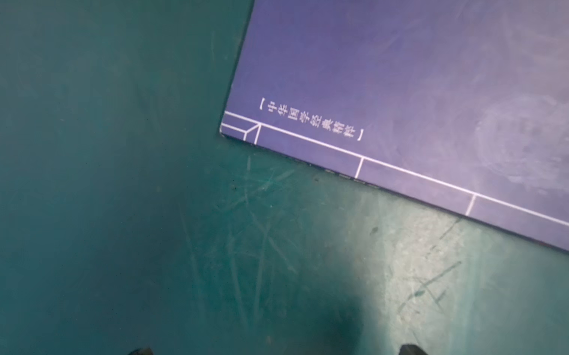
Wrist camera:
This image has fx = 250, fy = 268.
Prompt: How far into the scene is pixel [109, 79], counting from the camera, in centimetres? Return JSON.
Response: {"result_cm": 14}

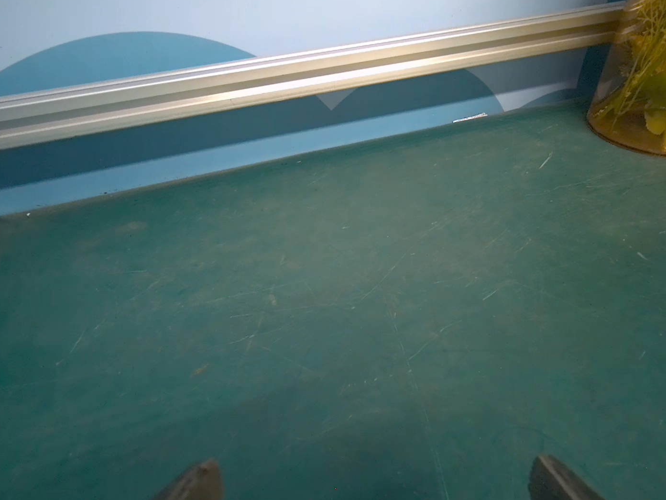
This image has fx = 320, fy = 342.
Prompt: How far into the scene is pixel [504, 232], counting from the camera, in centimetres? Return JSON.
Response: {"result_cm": 24}

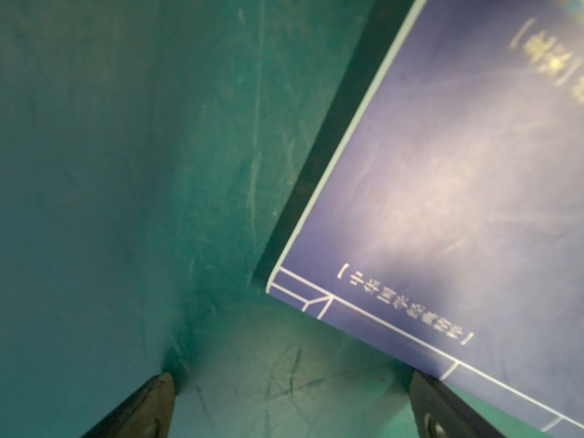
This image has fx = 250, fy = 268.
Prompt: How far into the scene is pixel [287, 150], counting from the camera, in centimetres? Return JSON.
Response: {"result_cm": 7}

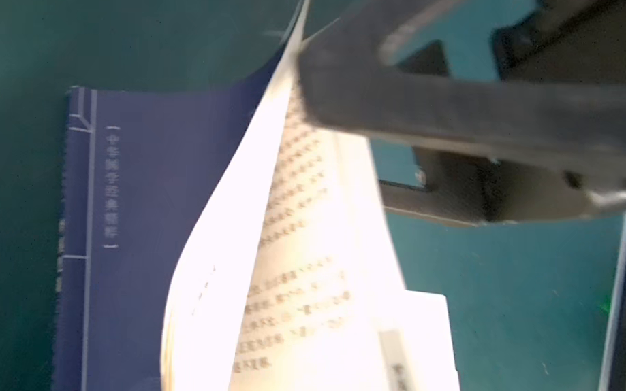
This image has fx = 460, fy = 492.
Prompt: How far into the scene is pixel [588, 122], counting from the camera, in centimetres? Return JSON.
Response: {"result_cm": 8}

